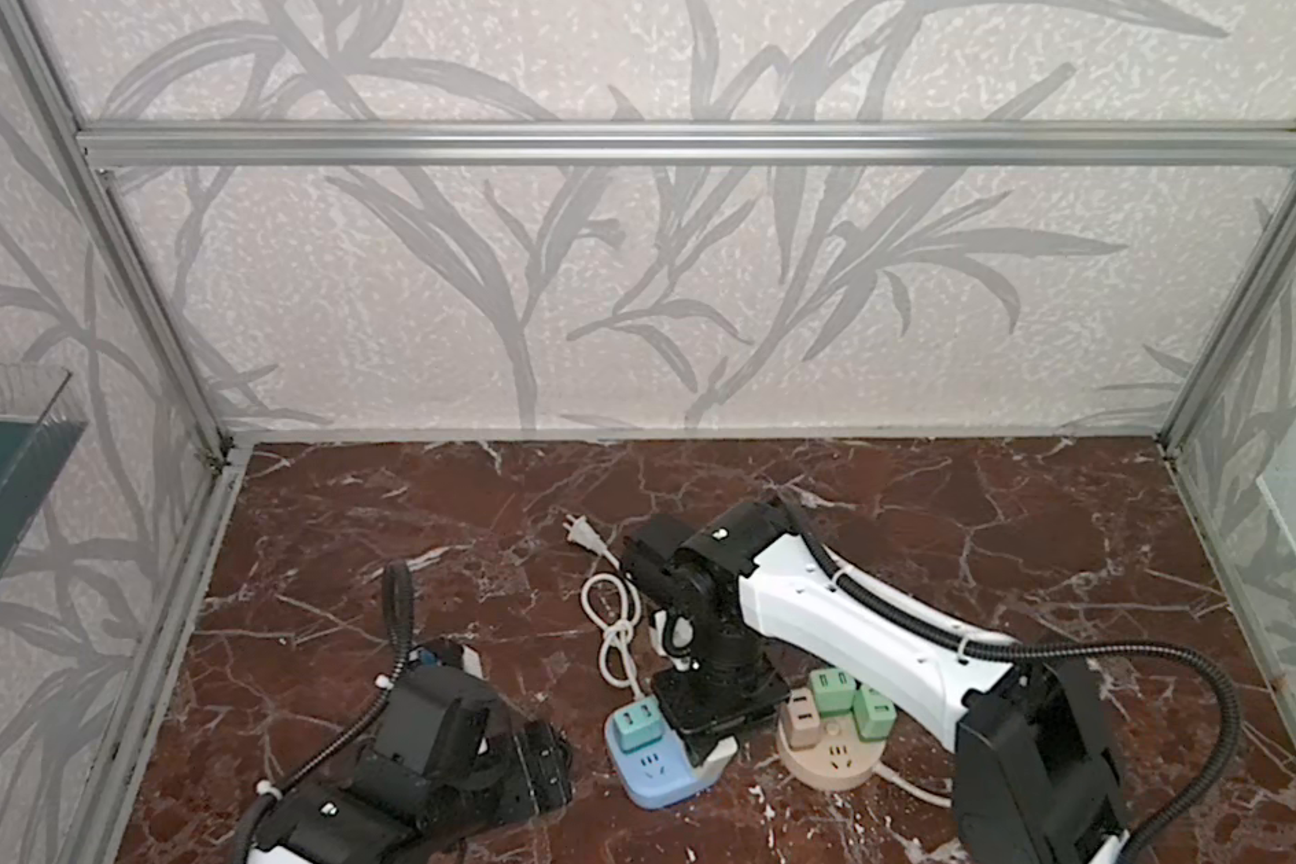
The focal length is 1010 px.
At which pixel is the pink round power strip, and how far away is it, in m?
(843, 757), 0.939 m
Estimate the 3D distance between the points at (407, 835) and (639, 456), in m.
0.692
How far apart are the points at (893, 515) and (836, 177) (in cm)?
38.2
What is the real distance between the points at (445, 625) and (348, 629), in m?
0.102
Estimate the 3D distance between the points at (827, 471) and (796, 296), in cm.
21.4
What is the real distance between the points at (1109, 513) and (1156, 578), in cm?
9.8
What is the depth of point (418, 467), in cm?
121.9
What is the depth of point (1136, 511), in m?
1.176
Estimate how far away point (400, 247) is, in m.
1.082
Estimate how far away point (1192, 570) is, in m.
1.122
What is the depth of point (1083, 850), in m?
0.598
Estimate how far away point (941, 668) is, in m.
0.583
